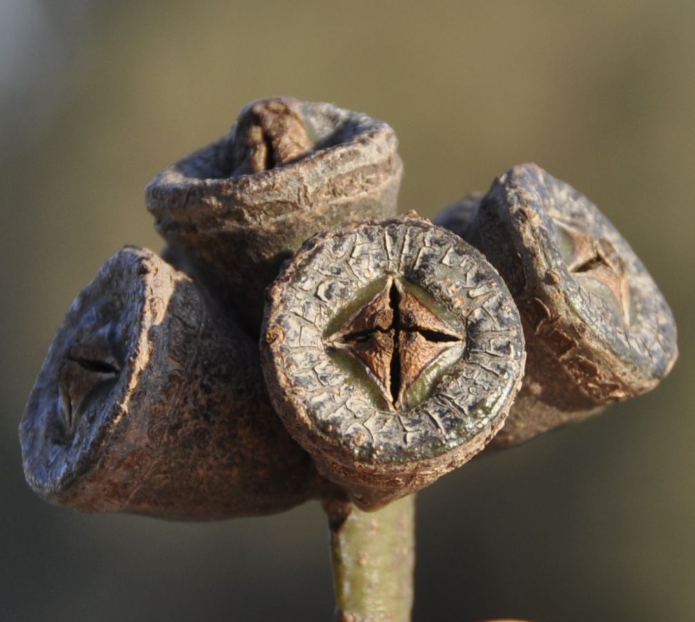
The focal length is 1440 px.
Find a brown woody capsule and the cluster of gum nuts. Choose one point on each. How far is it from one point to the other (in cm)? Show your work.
Brown woody capsule: at (157, 405), depth ≈ 6.4 cm
Cluster of gum nuts: at (331, 332), depth ≈ 6.3 cm
Difference in the image plane ≈ 0.8 cm
Depth difference = 6.4 - 6.3 = 0.1 cm
Straight-line distance = √(difference in the image plane² + depth difference²) = √(0.8² + 0.1²) = 0.8 cm
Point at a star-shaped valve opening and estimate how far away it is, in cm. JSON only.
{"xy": [398, 343], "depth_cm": 6.2}
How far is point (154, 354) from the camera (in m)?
0.06
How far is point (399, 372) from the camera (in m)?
0.06
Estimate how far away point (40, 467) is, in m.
0.07
